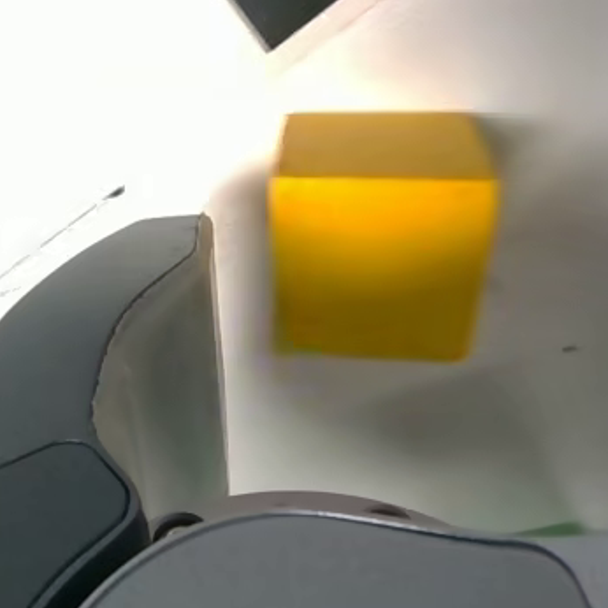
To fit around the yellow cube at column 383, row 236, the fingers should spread 0.041 meters.
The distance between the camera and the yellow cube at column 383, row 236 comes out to 0.127 meters.
